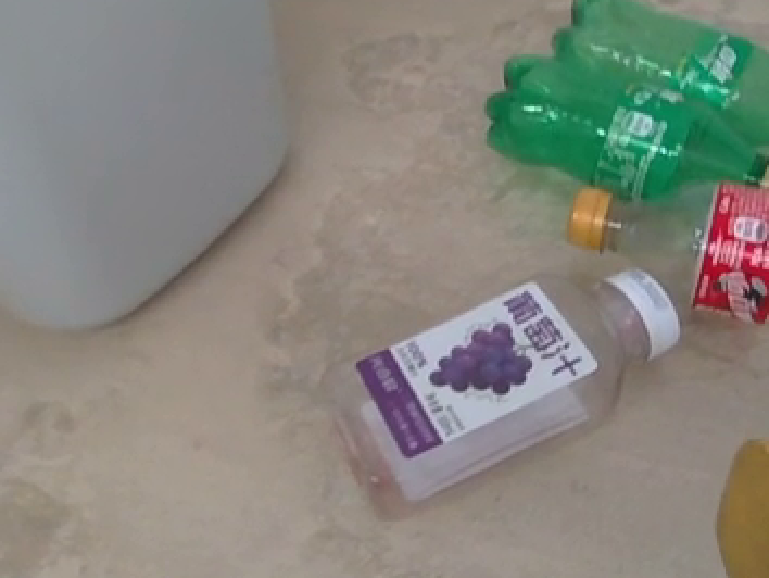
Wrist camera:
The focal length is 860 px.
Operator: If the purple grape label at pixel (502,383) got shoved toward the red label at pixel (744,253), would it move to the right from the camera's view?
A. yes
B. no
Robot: A. yes
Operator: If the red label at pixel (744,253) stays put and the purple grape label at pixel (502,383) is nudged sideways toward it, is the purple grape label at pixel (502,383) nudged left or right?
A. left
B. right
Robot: B. right
